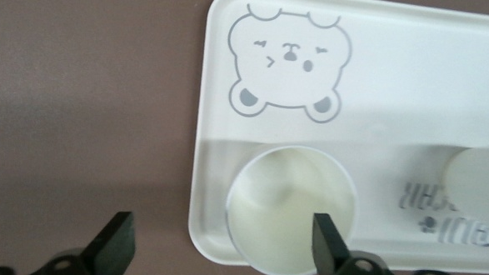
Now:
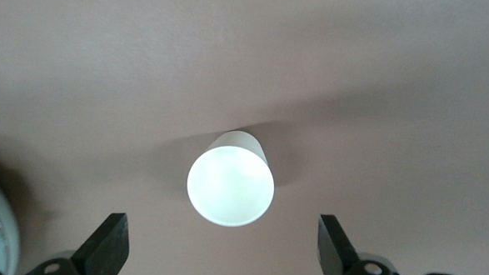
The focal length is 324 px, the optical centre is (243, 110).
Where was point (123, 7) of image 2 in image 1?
out of view
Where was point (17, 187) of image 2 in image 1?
out of view
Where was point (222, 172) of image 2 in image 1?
out of view
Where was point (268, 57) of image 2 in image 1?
out of view
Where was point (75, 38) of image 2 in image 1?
out of view
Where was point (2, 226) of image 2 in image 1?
out of view
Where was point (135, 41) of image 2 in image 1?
out of view
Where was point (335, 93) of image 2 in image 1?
out of view
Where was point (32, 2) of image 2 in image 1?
out of view
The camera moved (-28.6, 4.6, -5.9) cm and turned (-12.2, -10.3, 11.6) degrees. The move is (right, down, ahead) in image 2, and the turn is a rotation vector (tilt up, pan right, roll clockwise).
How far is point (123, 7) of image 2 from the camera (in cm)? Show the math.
Same point in image 1: out of view, so can't triangulate
Depth ≈ 33.3 cm
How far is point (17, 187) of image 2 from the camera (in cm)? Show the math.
Same point in image 1: out of view, so can't triangulate
Depth ≈ 38.6 cm
